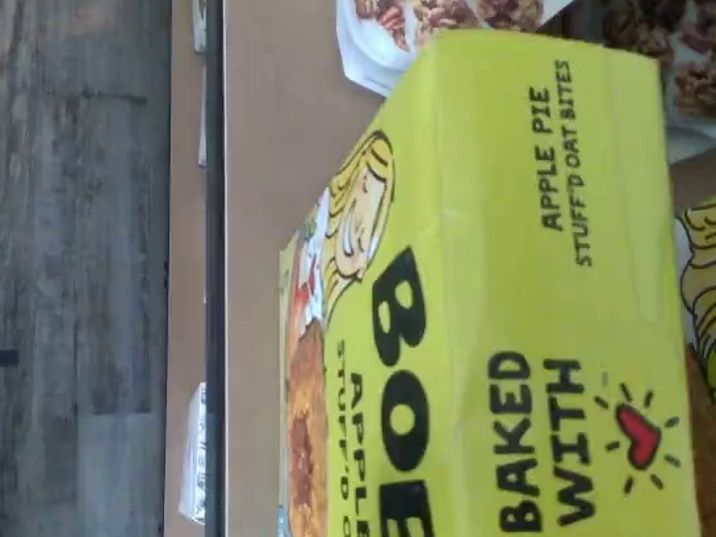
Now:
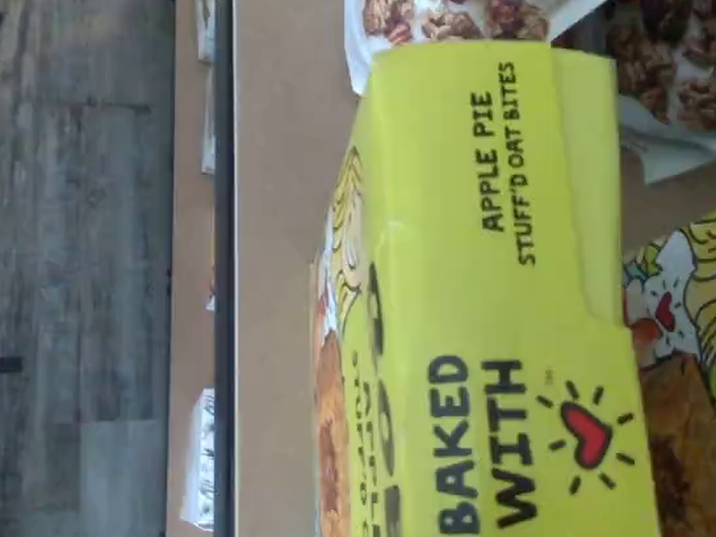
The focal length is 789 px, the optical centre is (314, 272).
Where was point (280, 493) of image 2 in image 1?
[270, 485]
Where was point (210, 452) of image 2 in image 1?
[205, 445]
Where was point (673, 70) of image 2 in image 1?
[670, 55]
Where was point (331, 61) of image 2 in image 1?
[323, 46]
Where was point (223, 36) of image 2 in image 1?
[214, 16]
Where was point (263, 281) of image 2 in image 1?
[253, 271]
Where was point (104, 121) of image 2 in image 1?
[100, 113]
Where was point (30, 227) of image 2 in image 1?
[26, 220]
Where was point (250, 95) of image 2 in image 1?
[240, 81]
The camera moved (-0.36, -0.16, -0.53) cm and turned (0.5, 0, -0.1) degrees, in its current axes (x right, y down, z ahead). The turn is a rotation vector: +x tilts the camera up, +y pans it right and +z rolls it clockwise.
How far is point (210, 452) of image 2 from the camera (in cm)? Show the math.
In image 1: (205, 445)
Lens distortion: small
Corrected for the turn = (205, 445) rotated by (-0.5, 0, 0.1) degrees = (204, 452)
Shift in x = 204 − 210 = -6 px, too small to triangulate
Depth ≈ 72.6 cm
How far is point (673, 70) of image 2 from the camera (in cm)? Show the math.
In image 1: (670, 55)
Lens distortion: small
Corrected for the turn = (670, 55) rotated by (-0.5, 0, 0.1) degrees = (670, 63)
Shift in y = 63 − 70 = -7 px, too small to triangulate
Depth ≈ 29.8 cm
